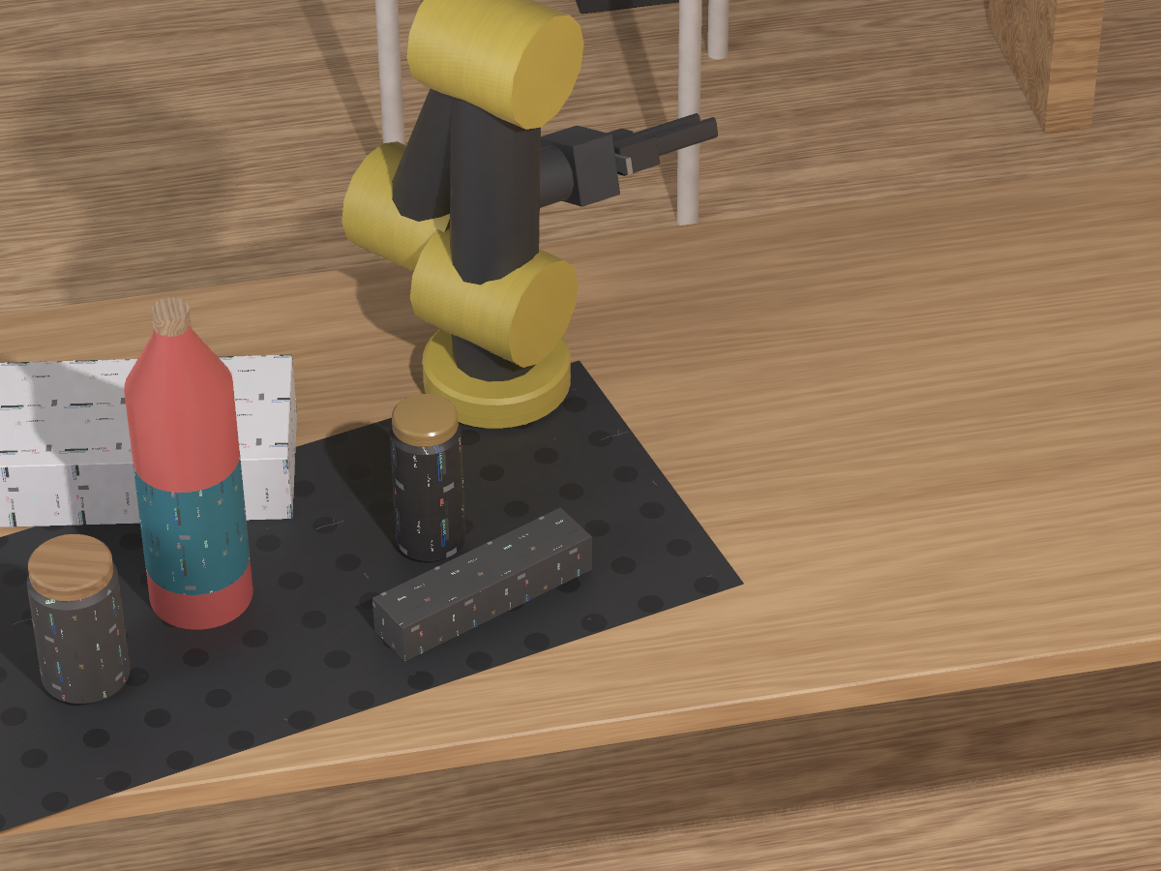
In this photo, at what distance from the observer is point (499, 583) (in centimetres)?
294.5

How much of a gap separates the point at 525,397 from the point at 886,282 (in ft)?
1.30

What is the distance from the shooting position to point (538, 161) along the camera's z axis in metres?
3.03

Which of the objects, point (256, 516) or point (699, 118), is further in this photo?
point (699, 118)

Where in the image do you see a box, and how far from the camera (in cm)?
[482,584], 294.1 cm

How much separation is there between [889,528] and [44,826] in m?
0.77

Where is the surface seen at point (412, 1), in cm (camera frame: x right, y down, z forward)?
(-23.5, -60.8, 491.2)

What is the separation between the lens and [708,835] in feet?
12.18

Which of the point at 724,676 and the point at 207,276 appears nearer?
the point at 724,676

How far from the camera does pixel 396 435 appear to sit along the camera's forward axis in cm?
294.0

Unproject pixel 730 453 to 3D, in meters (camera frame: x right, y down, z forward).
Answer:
(0.134, 0.016, 3.125)

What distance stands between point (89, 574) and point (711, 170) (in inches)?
75.96

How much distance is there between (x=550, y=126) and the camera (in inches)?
184.40

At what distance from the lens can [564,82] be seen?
2.98m

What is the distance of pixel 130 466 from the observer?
3018mm

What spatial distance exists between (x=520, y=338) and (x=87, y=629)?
1.617ft

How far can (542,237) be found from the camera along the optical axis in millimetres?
4500
